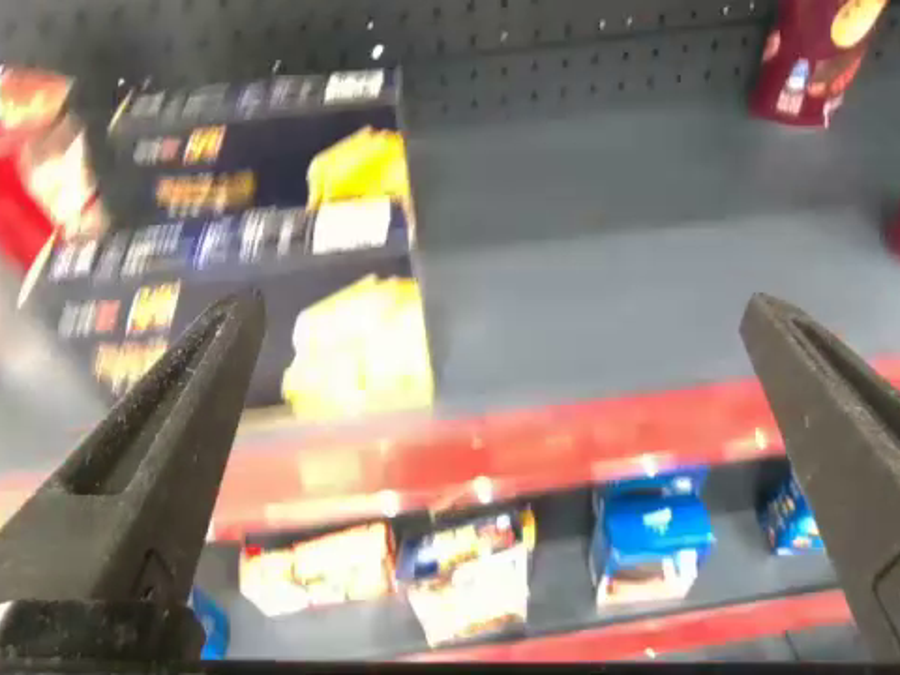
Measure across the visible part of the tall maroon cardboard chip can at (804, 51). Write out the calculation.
True size ~ 6.7 cm
Edges: (766, 38), (857, 70)
Size in the image = sqrt((857 - 766)**2 + (70 - 38)**2) = 96 px
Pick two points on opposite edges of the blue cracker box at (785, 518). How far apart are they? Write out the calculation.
True size ~ 7.0 cm
Edges: (774, 492), (800, 550)
Size in the image = sqrt((800 - 774)**2 + (550 - 492)**2) = 64 px
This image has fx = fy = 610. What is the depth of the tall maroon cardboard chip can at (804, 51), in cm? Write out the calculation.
Distance = focal length * true size / size in the image = 610 * 6.7 / 96 = 42.6 cm
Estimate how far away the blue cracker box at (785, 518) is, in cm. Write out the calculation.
Distance = focal length * true size / size in the image = 610 * 7.0 / 64 = 66.7 cm
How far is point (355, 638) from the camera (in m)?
0.630
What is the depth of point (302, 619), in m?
0.644
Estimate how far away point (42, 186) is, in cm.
36.1
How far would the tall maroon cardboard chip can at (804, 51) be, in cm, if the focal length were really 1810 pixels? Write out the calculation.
Distance = focal length * true size / size in the image = 1810 * 6.7 / 96 = 126.3 cm
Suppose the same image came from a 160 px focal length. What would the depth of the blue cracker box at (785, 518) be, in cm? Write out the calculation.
Distance = focal length * true size / size in the image = 160 * 7.0 / 64 = 17.5 cm
